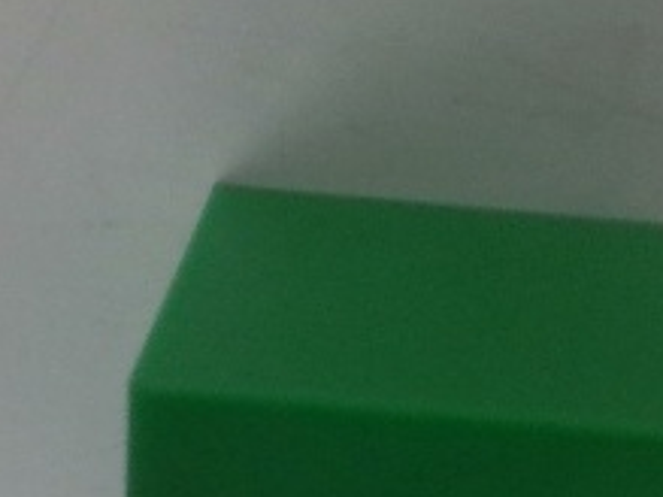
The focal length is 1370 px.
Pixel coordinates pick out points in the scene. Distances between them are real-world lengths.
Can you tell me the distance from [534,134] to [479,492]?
0.054m

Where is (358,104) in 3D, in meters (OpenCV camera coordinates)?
(0.003, -0.016, 0.153)

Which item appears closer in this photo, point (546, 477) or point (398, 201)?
point (546, 477)

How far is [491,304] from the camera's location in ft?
0.433

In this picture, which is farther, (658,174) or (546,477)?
(658,174)

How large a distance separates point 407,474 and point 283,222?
0.146 feet

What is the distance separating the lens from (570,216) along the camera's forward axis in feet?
0.515

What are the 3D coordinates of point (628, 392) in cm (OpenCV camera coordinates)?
(2.6, 1.3, 11.9)

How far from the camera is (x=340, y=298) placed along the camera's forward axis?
0.129 metres

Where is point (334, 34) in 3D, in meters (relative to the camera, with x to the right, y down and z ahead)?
(0.000, -0.023, 0.150)

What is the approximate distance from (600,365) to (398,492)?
2.4cm

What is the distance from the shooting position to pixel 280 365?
0.115 meters

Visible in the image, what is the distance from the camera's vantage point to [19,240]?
0.526ft

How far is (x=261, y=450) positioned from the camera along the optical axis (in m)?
0.111

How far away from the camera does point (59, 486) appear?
17.2cm

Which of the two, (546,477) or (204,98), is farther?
(204,98)

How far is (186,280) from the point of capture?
0.132 m

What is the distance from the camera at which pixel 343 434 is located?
0.110 metres

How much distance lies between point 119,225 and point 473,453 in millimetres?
64
